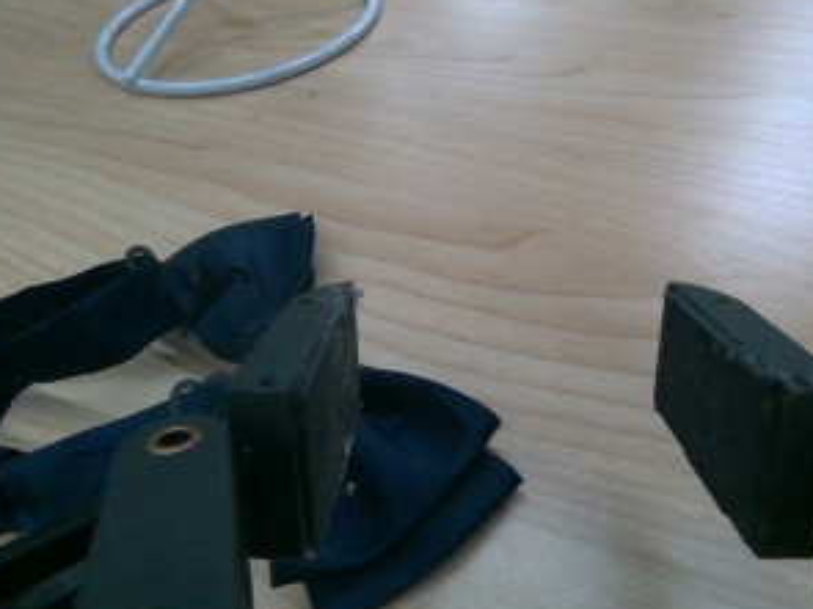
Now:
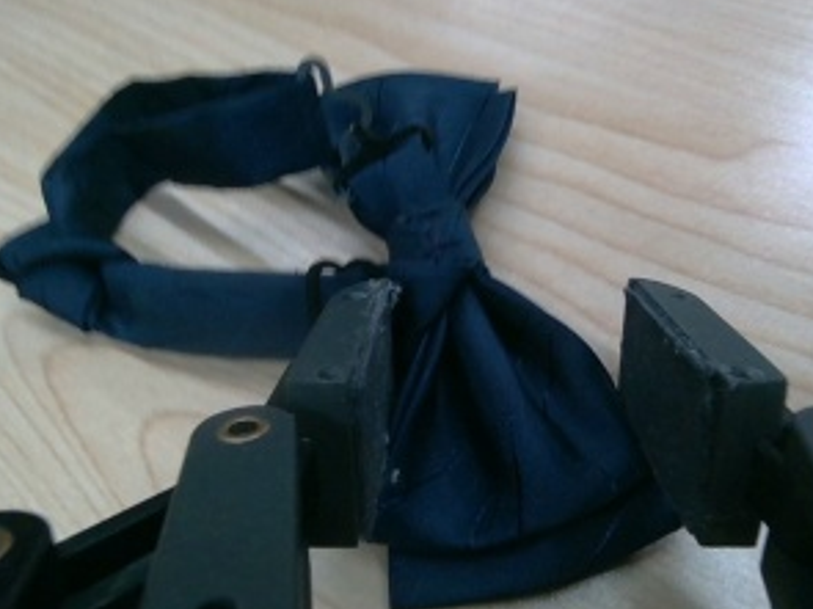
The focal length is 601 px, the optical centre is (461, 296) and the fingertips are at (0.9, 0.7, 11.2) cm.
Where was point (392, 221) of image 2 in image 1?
[236, 343]
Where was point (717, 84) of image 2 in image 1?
[498, 191]
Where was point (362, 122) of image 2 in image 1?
[191, 278]
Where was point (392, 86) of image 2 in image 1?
[214, 242]
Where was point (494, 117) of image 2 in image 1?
[300, 241]
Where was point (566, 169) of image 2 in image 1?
[376, 271]
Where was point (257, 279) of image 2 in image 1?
[139, 417]
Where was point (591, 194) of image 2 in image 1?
[395, 288]
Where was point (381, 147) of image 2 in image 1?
[214, 292]
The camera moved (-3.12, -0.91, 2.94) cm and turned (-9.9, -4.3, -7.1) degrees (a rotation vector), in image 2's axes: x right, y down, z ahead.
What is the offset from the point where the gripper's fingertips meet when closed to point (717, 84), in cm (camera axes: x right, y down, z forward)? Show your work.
Same point in image 1: (498, 191)
Lens distortion: small
Corrected for the turn = (498, 191) rotated by (9.9, 4.3, 7.1) degrees = (566, 87)
Shift in x = 566 − 717 = -151 px
Pixels from centre = 566 − 461 = 105 px
Depth = (focal length × move right − pixels from centre × move ahead) ÷ shift = (601 × (-3.12) − 105 × 2.94) ÷ (-151) = (-1875.12 − 308.7) ÷ (-151) = -2183.82 ÷ (-151) = 14.5 cm
Right of the camera = (x − centre x) × depth ÷ focal length = (717 − 461) × 14.5 ÷ 601 = 6.2 cm
Down from the camera = (y − centre y) × depth ÷ focal length = (84 − 296) × 14.5 ÷ 601 = -5.1 cm
From the fingertips = (right, down, depth) − fingertips = (6.2, -5.1, 14.5) − (0.9, 0.7, 11.2) = (5.3, -5.8, 3.3) cm
If I closed now, would that point be between the fingertips? no
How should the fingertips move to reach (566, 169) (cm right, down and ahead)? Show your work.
Same point in image 1: (376, 271)
Lens distortion: small
Corrected for the turn = (376, 271) rotated by (9.9, 4.3, 7.1) degrees = (430, 158)
Shift in x = 430 − 566 = -136 px
Pixels from centre = 430 − 461 = -31 px
Depth = (focal length × move right − pixels from centre × move ahead) ÷ shift = (601 × (-3.12) − (-31) × 2.94) ÷ (-136) = (-1875.12 − (-91.14)) ÷ (-136) = -1783.98 ÷ (-136) = 13.1 cm
Right of the camera = (x − centre x) × depth ÷ focal length = (566 − 461) × 13.1 ÷ 601 = 2.3 cm
Down from the camera = (y − centre y) × depth ÷ focal length = (169 − 296) × 13.1 ÷ 601 = -2.8 cm
From the fingertips = (right, down, depth) − fingertips = (2.3, -2.8, 13.1) − (0.9, 0.7, 11.2) = (1.4, -3.5, 1.9) cm
If I closed now, would that point be between the fingertips? no
